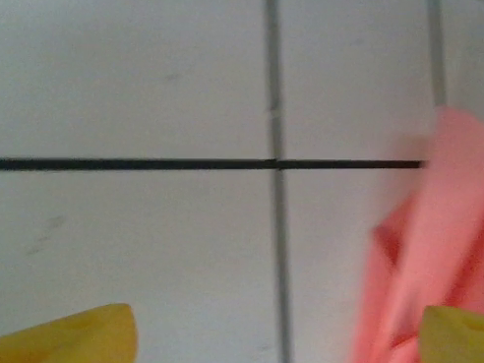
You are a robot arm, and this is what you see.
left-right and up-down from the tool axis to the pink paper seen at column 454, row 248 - right 8.4 centimeters, down 3.6 centimeters
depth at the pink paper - 18.1 centimeters
